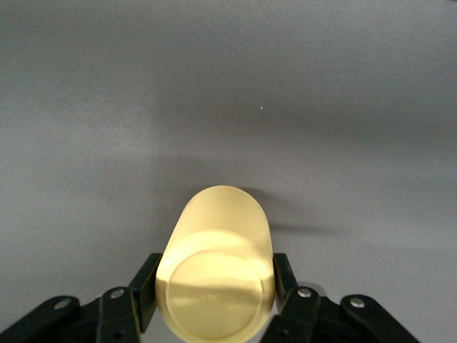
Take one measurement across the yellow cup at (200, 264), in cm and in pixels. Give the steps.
True size ≈ 5.2 cm
Endpoints: (159, 264), (272, 264)
Size in pixels = 272 - 159 = 113 px
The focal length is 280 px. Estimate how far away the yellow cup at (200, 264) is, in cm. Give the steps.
Distance from the camera = focal length × true size / size in pixels = 280 × 5.2 / 113 = 12.9 cm
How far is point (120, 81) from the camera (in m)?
0.23
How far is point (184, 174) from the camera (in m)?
0.23
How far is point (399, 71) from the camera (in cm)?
21.5
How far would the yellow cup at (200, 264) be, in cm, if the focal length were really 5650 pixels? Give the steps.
Distance from the camera = focal length × true size / size in pixels = 5650 × 5.2 / 113 = 260.0 cm
